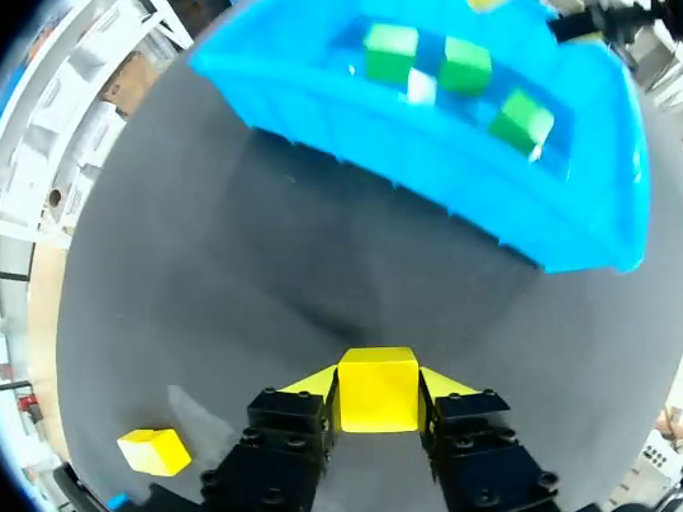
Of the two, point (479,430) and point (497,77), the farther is point (497,77).
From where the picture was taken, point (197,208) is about 0.164 m away.
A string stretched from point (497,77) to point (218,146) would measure 0.216 m.
